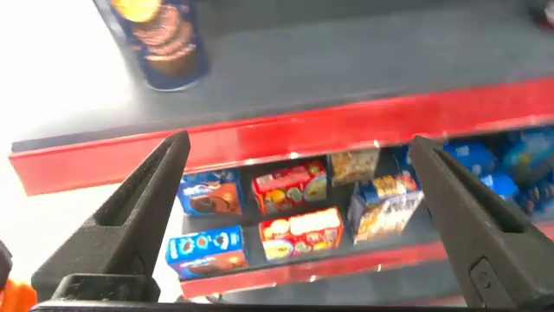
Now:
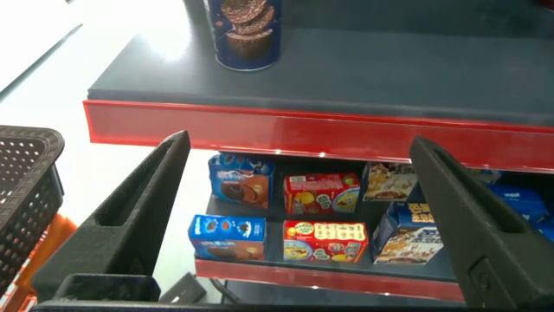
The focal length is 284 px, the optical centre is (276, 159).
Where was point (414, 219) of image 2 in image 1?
[379, 193]
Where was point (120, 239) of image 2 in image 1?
on the gripper
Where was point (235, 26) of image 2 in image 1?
[152, 48]
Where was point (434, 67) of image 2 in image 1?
[361, 50]
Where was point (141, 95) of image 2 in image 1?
[71, 138]
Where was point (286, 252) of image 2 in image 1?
[268, 253]
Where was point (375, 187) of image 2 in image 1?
[341, 170]
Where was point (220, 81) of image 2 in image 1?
[152, 105]
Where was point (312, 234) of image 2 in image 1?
[288, 231]
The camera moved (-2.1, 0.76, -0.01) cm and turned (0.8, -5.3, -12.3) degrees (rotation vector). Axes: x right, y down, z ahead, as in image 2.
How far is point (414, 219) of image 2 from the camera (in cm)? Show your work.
Same point in image 1: (379, 193)
Lens distortion: small
With the camera's turn undone = (379, 193) rotated by (-0.8, 5.3, 12.3) degrees = (399, 223)
Disparity in x = 399 - 414 = -15 px
Pixels from centre = 399 - 276 = 123 px
Depth = (focal length * move right - pixels from centre * move ahead) / disparity = (284 * (-2.1) - 123 * (-0.01)) / (-15) = (-596.4 - (-1.23)) / (-15) = -595.17 / (-15) = 39.7 cm
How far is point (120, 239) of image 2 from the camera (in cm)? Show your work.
Same point in image 1: it moves with the camera, so can't triangulate
Depth by eye ~ 7.4 cm
